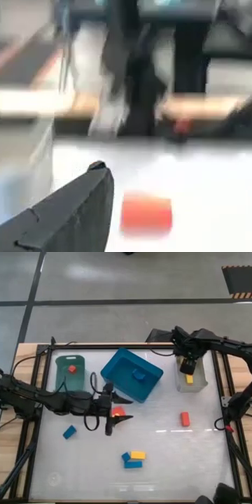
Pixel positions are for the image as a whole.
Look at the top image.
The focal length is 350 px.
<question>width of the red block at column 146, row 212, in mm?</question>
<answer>59 mm.</answer>
